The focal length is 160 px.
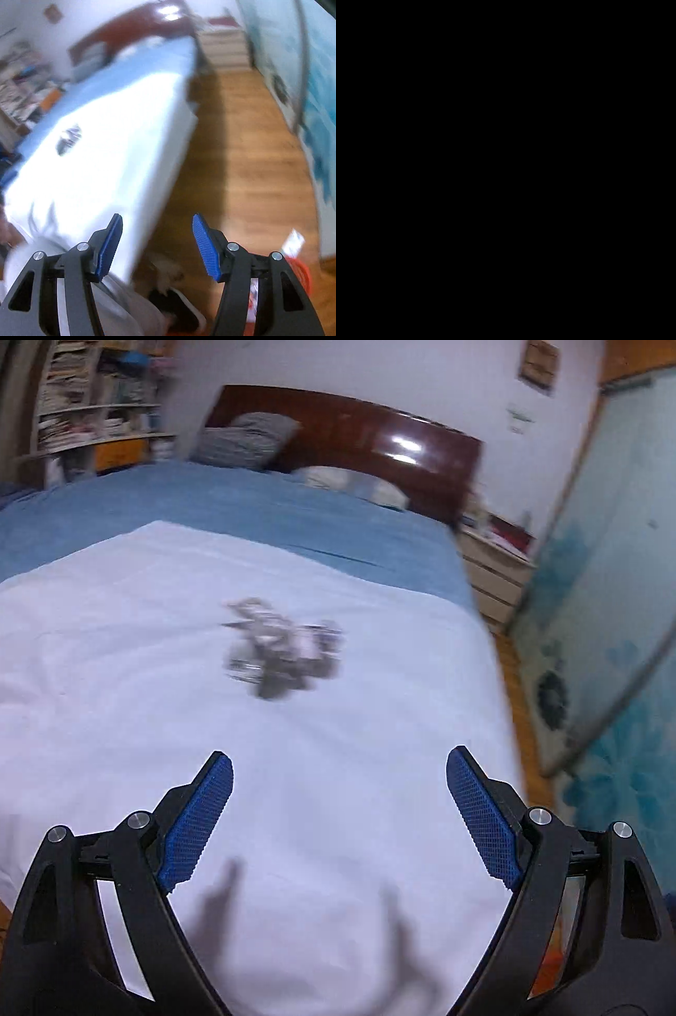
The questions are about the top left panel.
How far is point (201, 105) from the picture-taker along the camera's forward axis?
1.267 metres

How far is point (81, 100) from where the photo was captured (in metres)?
0.984

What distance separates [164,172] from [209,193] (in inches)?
19.77

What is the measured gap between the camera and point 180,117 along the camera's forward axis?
492mm

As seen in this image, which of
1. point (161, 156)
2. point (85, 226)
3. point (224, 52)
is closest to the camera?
point (85, 226)

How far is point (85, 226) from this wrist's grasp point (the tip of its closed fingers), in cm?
19.3

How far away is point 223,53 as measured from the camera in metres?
1.362

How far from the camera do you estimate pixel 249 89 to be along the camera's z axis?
122.3 centimetres

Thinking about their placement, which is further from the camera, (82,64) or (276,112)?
(82,64)

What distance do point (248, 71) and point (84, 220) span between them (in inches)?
81.60

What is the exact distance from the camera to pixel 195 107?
50.43 inches

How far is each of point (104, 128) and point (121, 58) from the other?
165.0cm

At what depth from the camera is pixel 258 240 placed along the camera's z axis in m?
0.576

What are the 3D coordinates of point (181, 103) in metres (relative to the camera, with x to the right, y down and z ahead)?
(0.048, -0.223, 0.511)

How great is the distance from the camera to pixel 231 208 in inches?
28.17

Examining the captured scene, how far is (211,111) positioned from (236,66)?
0.928 metres

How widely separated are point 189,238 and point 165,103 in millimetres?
597

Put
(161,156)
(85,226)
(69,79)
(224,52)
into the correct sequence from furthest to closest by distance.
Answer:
(69,79)
(224,52)
(161,156)
(85,226)

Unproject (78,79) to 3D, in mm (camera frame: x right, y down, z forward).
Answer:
(-1262, -1317, 1761)

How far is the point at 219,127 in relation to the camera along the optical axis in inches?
41.38

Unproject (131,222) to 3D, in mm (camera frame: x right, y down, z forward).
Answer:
(-65, 98, 269)

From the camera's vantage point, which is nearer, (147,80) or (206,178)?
(147,80)

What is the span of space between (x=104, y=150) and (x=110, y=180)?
11.3 centimetres

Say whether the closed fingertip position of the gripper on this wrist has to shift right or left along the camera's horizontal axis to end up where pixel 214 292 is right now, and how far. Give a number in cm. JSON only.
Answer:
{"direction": "right", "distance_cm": 22.0}

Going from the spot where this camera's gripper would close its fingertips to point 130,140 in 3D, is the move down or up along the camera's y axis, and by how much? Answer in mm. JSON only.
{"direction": "up", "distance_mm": 115}

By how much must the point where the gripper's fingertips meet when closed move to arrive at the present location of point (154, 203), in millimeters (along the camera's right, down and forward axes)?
(-22, 31, 204)

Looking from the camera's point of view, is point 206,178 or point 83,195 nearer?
point 83,195
